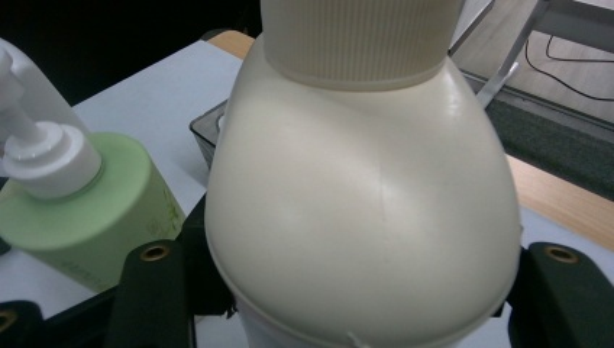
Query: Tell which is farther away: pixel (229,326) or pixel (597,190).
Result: pixel (597,190)
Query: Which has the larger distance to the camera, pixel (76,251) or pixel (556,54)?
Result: pixel (556,54)
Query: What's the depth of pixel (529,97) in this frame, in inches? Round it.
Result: 58 inches
